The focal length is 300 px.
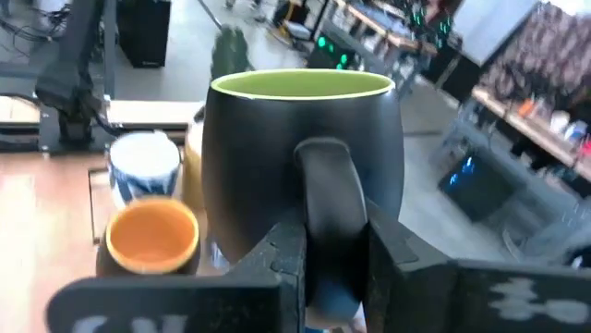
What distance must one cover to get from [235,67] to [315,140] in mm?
508

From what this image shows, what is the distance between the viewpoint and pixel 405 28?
134.05 inches

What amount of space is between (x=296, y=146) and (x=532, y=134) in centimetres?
292.9

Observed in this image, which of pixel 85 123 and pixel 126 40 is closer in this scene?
pixel 85 123

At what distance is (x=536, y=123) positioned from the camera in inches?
99.35

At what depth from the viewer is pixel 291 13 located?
4.55m

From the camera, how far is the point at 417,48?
10.737 ft

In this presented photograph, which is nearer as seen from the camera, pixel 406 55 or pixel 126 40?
pixel 126 40

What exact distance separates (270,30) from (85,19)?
4.36 m

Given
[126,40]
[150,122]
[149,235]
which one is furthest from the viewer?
[126,40]

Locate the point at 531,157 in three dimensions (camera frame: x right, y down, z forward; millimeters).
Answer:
(2055, -66, 2579)

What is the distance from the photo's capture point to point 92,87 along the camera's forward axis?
609 millimetres

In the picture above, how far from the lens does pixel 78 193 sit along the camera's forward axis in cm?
57.9

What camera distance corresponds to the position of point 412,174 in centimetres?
286.7

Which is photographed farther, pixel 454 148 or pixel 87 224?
pixel 454 148

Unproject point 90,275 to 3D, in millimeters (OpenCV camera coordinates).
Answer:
(-334, 179, 483)

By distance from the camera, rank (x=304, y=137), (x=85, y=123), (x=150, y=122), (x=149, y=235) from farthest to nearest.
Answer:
(x=150, y=122) > (x=85, y=123) > (x=149, y=235) > (x=304, y=137)

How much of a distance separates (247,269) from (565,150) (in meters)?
3.10

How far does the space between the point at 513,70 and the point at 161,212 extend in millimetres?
3724

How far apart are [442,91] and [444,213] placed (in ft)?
9.55

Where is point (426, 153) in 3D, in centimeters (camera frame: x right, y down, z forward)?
(145.6, -13.6, 331.9)

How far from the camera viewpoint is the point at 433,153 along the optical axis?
3384 millimetres

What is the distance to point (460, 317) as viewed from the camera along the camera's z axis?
4.1 cm
